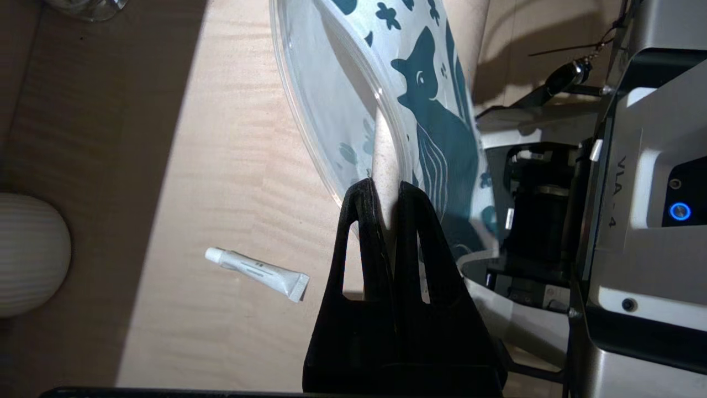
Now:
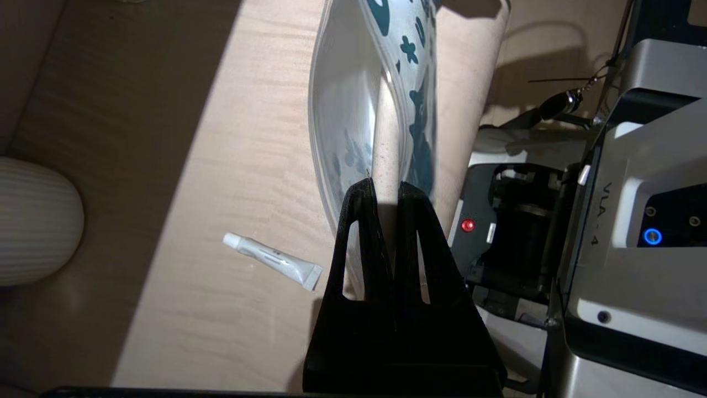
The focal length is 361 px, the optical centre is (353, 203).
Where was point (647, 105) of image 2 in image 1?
[661, 66]
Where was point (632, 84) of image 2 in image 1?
[643, 44]
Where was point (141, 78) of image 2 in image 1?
[114, 97]
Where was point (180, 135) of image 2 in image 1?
[157, 150]
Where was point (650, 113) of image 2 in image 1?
[666, 75]
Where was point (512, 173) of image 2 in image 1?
[528, 154]
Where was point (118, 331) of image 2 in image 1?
[112, 355]
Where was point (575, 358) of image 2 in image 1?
[600, 351]
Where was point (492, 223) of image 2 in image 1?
[510, 208]
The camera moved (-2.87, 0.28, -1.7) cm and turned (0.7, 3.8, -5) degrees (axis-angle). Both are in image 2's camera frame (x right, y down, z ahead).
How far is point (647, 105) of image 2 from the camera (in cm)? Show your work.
In image 1: (661, 66)
Lens distortion: small
With the camera's turn undone = (661, 66) rotated by (-0.7, -3.8, 5) degrees = (630, 103)
Parallax in x = 630 - 647 = -17 px
Pixels from centre = 630 - 353 = 277 px
Depth = (focal length * move right - pixels from centre * move ahead) / parallax = (361 * (-2.87) - 277 * (-1.7)) / (-17) = (-1036.07 - (-470.9)) / (-17) = -565.17 / (-17) = 33.2 cm
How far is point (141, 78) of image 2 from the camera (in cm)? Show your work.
In image 1: (114, 97)
Lens distortion: small
With the camera's turn undone = (114, 97) rotated by (-0.7, -3.8, 5) degrees = (90, 75)
Parallax in x = 90 - 141 = -51 px
Pixels from centre = 90 - 353 = -263 px
Depth = (focal length * move right - pixels from centre * move ahead) / parallax = (361 * (-2.87) - (-263) * (-1.7)) / (-51) = (-1036.07 - 447.1) / (-51) = -1483.17 / (-51) = 29.1 cm
